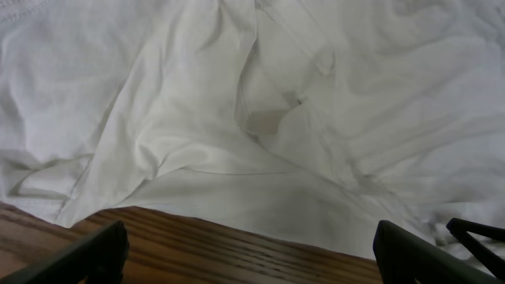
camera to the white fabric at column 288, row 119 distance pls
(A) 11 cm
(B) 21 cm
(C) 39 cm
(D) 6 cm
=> (B)
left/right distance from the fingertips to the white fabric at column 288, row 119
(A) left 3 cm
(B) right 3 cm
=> (B)
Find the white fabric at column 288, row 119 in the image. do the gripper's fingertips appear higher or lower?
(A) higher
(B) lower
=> (B)
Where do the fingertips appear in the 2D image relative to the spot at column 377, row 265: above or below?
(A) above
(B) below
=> (A)
